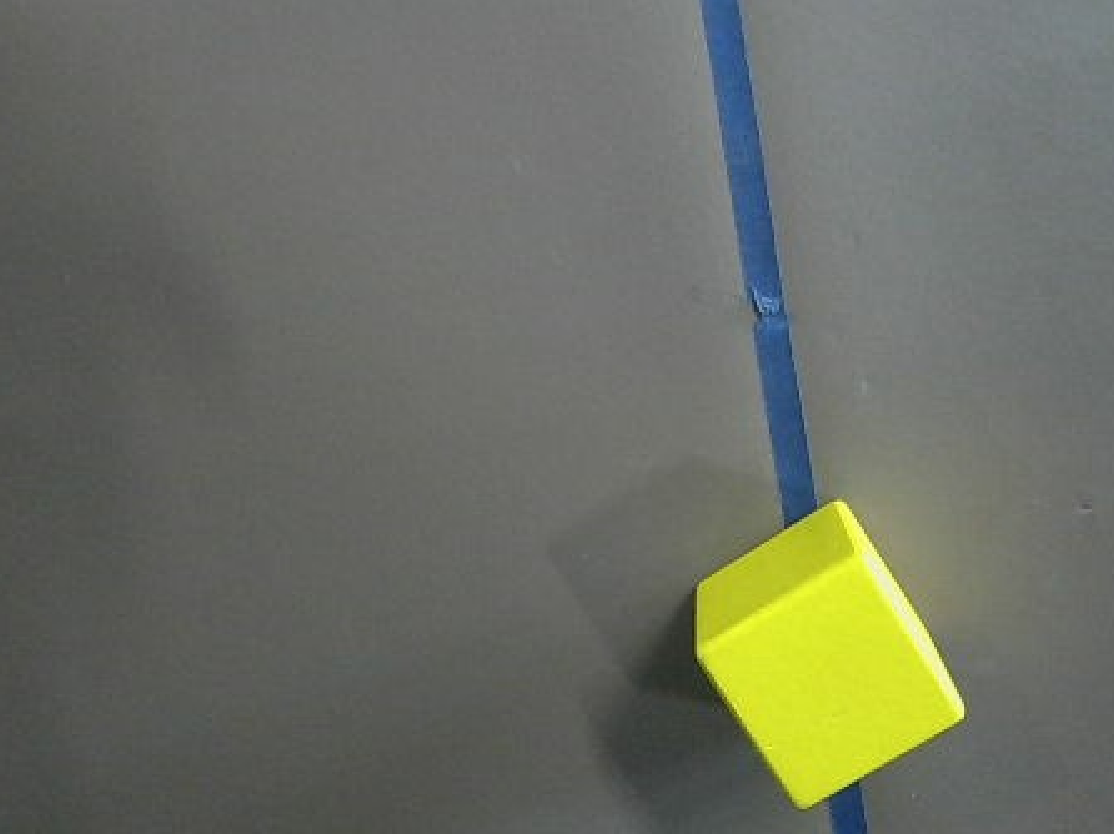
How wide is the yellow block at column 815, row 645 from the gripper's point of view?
5.0 cm.

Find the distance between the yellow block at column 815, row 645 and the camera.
28.0 cm.

